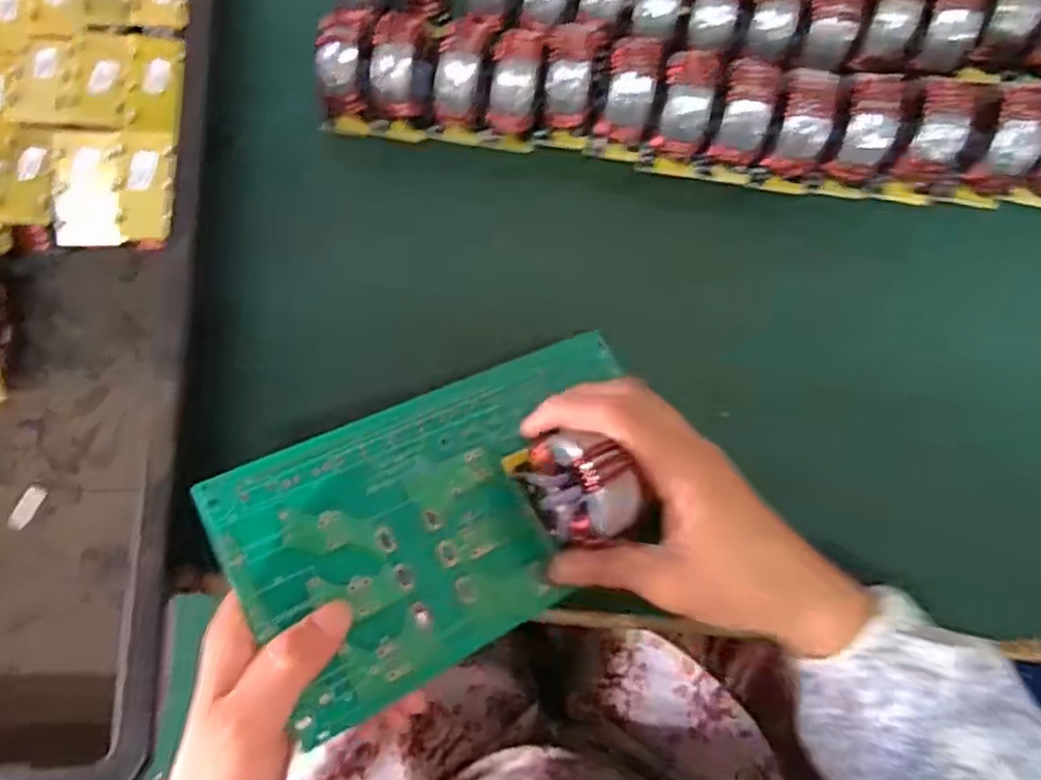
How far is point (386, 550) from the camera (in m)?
0.343
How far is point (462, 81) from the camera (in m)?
0.412
